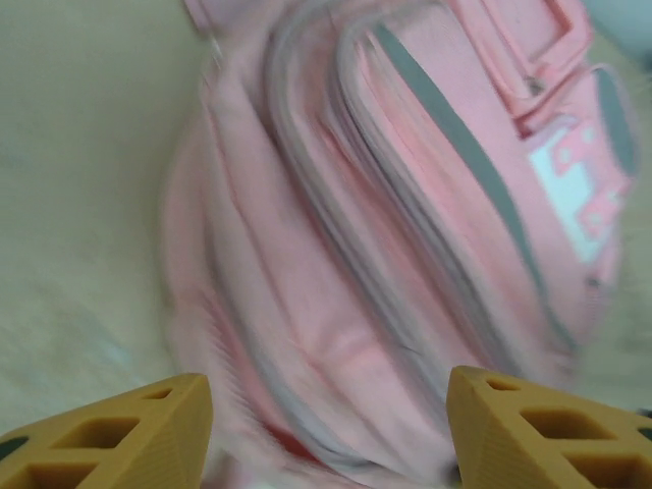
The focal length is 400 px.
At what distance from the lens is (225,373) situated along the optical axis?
183 millimetres

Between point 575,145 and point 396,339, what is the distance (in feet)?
0.773

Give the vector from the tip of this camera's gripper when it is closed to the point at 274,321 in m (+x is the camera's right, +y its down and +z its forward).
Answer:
(-0.021, 0.000, 0.076)

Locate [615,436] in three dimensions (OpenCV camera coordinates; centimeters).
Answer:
(4.6, 3.0, 6.1)

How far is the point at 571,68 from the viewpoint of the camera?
0.314 meters

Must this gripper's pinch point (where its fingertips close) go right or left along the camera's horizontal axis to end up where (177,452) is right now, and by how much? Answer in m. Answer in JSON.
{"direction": "left", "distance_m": 0.029}

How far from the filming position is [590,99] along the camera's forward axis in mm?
322

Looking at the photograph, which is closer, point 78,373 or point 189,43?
point 78,373

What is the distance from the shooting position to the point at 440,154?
0.622 ft

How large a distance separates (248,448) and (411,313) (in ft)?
0.325

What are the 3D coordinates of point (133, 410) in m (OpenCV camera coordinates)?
(-0.035, 0.031, 0.073)

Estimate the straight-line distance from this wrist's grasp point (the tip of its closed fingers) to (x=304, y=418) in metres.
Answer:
0.087

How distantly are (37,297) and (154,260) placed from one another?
0.179ft

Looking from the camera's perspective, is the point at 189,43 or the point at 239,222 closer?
the point at 239,222

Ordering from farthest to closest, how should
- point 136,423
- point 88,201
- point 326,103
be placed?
point 88,201 → point 326,103 → point 136,423

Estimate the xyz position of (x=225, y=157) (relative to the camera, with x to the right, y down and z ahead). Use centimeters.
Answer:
(-4.1, -3.6, 16.8)

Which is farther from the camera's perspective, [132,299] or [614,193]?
[614,193]

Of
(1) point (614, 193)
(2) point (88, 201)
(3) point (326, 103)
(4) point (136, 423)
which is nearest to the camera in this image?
(4) point (136, 423)

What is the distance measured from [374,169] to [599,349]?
0.442 m

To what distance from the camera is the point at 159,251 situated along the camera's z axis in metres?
0.215

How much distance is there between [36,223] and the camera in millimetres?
188

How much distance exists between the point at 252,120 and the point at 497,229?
0.132 metres

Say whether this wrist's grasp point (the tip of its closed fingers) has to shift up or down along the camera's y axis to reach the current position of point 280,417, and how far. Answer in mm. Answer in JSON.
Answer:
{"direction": "down", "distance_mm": 43}

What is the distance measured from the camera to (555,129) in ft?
0.958

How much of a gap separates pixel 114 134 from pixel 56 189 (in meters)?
0.041

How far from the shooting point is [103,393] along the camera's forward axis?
192 mm

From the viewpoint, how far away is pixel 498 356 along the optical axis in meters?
0.185
